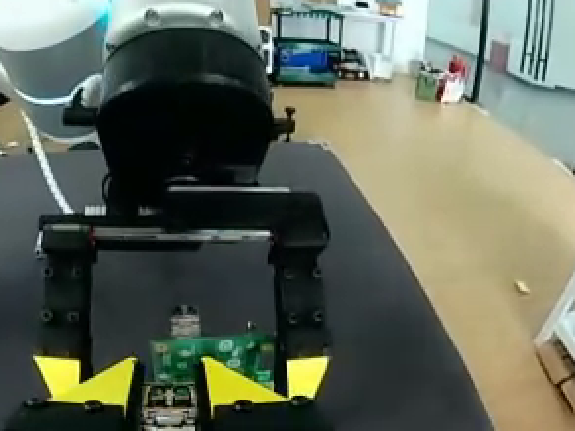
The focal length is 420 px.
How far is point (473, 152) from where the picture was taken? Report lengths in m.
2.83 m
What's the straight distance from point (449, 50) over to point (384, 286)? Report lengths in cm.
453 cm
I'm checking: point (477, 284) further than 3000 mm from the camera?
nope
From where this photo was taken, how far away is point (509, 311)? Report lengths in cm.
152 cm
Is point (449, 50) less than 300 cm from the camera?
nope
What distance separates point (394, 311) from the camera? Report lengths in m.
0.43 m
